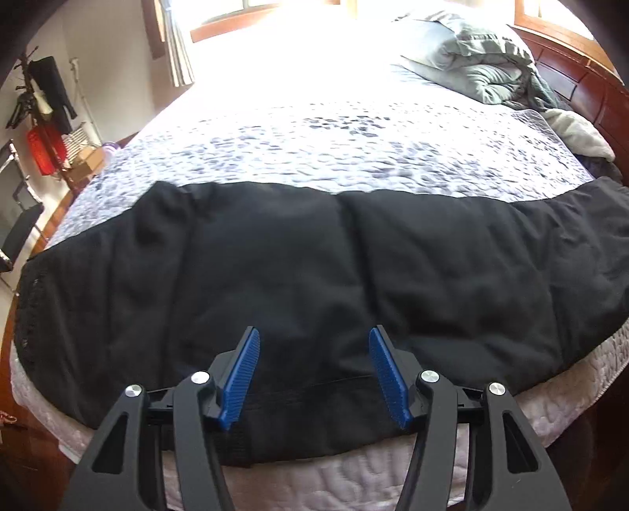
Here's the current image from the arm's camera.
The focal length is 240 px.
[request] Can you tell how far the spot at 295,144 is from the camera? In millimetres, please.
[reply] 357 millimetres
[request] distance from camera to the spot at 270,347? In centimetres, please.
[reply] 13.8 centimetres
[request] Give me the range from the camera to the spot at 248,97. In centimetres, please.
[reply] 63.5 centimetres
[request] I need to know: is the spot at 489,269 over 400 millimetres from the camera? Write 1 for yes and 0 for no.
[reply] 0
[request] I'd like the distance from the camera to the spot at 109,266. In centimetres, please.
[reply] 16.9 centimetres
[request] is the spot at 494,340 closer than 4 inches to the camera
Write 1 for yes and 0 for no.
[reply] 0
